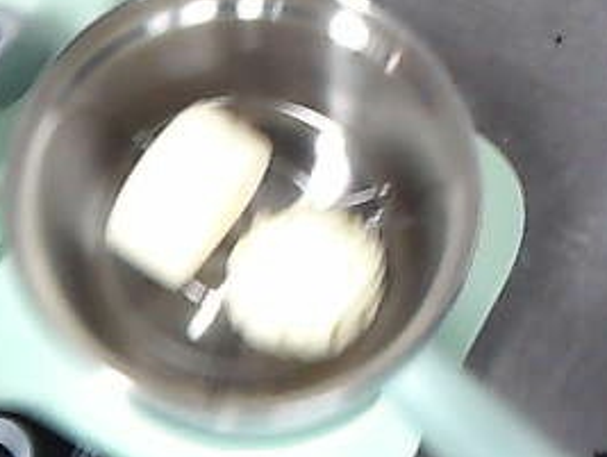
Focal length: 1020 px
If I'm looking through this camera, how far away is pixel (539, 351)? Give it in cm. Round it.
46 centimeters
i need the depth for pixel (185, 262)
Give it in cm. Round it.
35 centimeters
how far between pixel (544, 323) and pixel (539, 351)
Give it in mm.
13 millimeters
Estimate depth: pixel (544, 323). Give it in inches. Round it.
18 inches
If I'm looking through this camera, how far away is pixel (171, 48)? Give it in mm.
352 millimeters
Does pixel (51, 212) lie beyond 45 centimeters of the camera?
No
